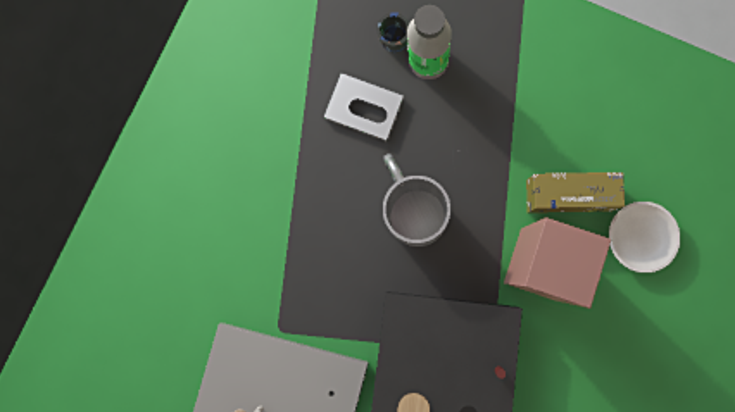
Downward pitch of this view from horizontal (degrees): 83
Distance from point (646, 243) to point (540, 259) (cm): 21.8
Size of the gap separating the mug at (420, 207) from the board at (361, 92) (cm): 3.6
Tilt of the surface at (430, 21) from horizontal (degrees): 1
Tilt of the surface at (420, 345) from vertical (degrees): 90
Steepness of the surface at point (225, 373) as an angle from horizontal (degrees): 0
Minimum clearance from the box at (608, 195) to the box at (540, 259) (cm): 1.9
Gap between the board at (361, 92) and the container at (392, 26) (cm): 4.6
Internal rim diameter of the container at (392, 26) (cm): 3.1
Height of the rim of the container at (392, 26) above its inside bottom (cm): 2.8
